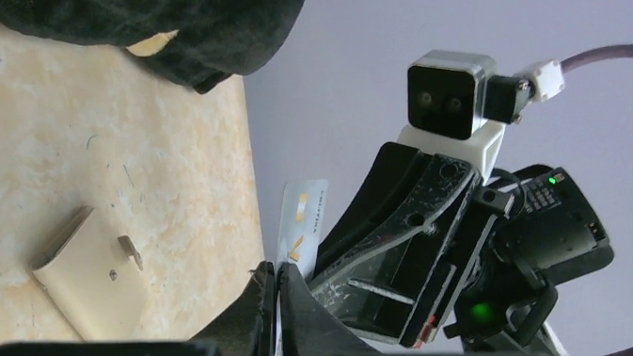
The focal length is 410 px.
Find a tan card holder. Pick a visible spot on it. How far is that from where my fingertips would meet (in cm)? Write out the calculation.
Where the fingertips would meet: at (277, 271), depth ≈ 14.9 cm
Tan card holder: at (87, 267), depth ≈ 30.3 cm
Forward = object depth - fingertip depth = 30.3 - 14.9 = 15.4 cm
Right of the fingertips ≈ -14.3 cm
Down from the fingertips ≈ 1.8 cm
Distance = √(forward² + right² + down²) = √(15.4² + (-14.3)² + 1.8²) = 21.1 cm
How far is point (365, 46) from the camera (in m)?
0.724
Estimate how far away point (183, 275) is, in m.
0.471
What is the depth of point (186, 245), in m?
0.484
